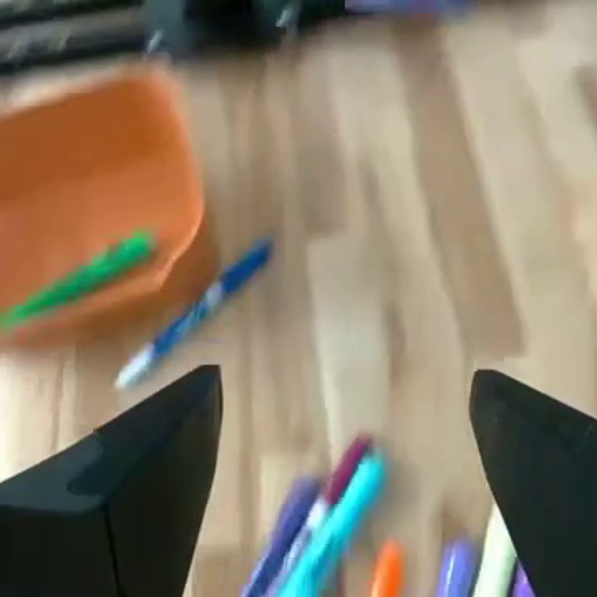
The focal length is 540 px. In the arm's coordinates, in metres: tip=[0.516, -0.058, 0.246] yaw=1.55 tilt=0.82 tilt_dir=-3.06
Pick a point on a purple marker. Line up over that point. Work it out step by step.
Purple marker: at (461, 553)
Going straight down, the gripper lands at: (371, 511)
Gap right in the image ≈ 0.048 m
Gap up in the image ≈ -0.022 m
Image right, in the arm's axes = (cos(yaw), sin(yaw)) = (cos(1.55), sin(1.55)) = (0.021, 1.000)
Image up, in the arm's axes = (-sin(yaw), cos(yaw)) = (-1.000, 0.021)
Move = gap right × image right + gap up × image up = 0.048 × (0.021, 1.000) + (-0.022) × (-1.000, 0.021) = (0.023, 0.048) m
Target = tip + move = (0.516, -0.058) + (0.023, 0.048) = (0.539, -0.010) m
Distance to move = √(0.023² + 0.048²) = 0.053 m
Lined up before moving (within 0.02 m)? 0.053 ≥ 0.02, so no
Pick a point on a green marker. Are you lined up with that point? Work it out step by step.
Green marker: at (133, 249)
Going straight down, the gripper lands at: (371, 511)
Gap right in the image ≈ -0.158 m
Gap up in the image ≈ 0.173 m
Image right, in the arm's axes = (cos(yaw), sin(yaw)) = (cos(1.55), sin(1.55)) = (0.021, 1.000)
Image up, in the arm's axes = (-sin(yaw), cos(yaw)) = (-1.000, 0.021)
Move = gap right × image right + gap up × image up = -0.158 × (0.021, 1.000) + 0.173 × (-1.000, 0.021) = (-0.176, -0.154) m
Target = tip + move = (0.516, -0.058) + (-0.176, -0.154) = (0.340, -0.212) m
Distance to move = √((-0.176)² + (-0.154)²) = 0.234 m
Lined up (within 0.02 m)? 0.234 ≥ 0.02, so no
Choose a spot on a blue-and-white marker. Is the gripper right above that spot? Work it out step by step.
Blue-and-white marker: at (241, 272)
Going straight down, the gripper lands at: (371, 511)
Gap right in the image ≈ -0.081 m
Gap up in the image ≈ 0.154 m
Image right, in the arm's axes = (cos(yaw), sin(yaw)) = (cos(1.55), sin(1.55)) = (0.021, 1.000)
Image up, in the arm's axes = (-sin(yaw), cos(yaw)) = (-1.000, 0.021)
Move = gap right × image right + gap up × image up = -0.081 × (0.021, 1.000) + 0.154 × (-1.000, 0.021) = (-0.156, -0.078) m
Target = tip + move = (0.516, -0.058) + (-0.156, -0.078) = (0.360, -0.136) m
Distance to move = √((-0.156)² + (-0.078)²) = 0.174 m
Lined up (within 0.02 m)? 0.174 ≥ 0.02, so no
